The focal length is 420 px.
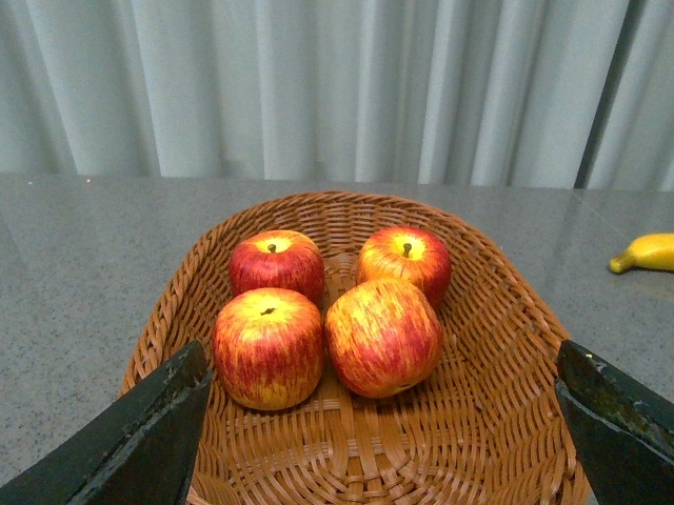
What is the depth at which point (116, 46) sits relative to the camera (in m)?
0.591

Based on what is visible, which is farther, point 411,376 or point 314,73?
point 314,73

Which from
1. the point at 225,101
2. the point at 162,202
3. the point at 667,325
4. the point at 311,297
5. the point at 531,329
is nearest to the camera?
the point at 531,329

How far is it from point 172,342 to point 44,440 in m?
0.101

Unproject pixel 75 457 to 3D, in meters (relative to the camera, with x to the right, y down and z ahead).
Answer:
(-0.040, 0.030, 0.063)

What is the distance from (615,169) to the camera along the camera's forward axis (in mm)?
642

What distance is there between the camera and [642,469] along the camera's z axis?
0.235 feet

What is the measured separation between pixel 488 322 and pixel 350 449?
131 millimetres

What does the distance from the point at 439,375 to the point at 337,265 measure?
0.512 ft

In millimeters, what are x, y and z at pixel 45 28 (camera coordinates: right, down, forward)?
(-378, -299, 542)

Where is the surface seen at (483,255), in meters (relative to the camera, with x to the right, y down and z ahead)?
(0.114, -0.003, 0.326)

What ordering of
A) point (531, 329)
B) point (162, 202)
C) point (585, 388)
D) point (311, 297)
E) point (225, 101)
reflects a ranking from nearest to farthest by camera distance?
point (585, 388)
point (531, 329)
point (311, 297)
point (162, 202)
point (225, 101)

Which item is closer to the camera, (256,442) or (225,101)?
(256,442)

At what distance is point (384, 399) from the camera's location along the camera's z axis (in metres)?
0.264

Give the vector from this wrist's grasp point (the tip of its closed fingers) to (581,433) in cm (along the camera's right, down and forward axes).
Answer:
(4.2, 1.5, -1.5)

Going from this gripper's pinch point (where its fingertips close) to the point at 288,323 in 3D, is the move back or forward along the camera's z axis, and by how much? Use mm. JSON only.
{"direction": "forward", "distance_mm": 131}

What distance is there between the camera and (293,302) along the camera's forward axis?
25.0cm

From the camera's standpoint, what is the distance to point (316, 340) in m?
0.241

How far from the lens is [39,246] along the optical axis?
1.488 feet

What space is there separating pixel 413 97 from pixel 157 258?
41.8 centimetres

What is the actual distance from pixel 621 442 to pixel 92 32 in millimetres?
712

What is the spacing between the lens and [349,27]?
0.568m

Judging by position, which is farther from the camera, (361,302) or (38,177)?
(38,177)

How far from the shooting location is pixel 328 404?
259 mm

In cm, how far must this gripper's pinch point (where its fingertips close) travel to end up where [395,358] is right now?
13.1

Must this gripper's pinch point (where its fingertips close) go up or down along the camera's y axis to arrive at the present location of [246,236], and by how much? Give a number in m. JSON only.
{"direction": "up", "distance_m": 0.041}

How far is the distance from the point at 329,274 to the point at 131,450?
1.064 feet
